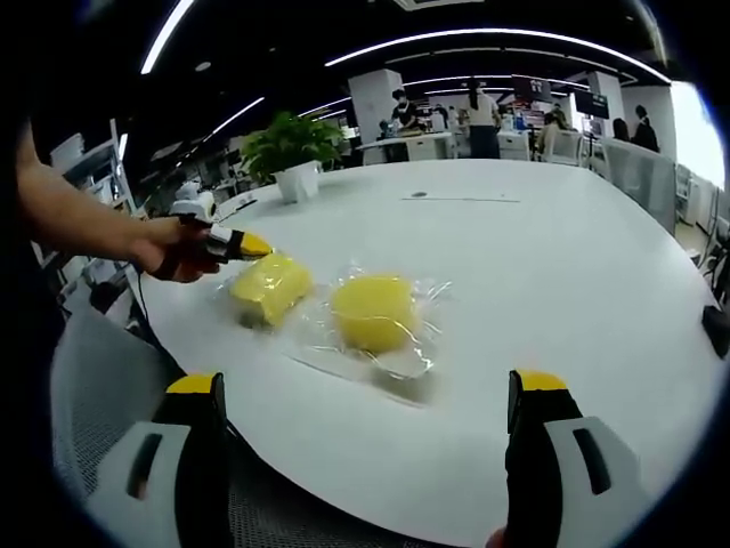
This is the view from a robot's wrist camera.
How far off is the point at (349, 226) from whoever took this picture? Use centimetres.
Estimated at 49.9 cm.
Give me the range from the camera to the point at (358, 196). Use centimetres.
Looks like 68.0 cm.
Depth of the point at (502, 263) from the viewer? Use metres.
The camera is 0.285 m from the point at (502, 263).
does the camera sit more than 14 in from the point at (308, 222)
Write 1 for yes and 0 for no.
1
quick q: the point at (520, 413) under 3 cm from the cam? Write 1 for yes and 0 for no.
0
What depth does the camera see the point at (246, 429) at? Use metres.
0.160 m.
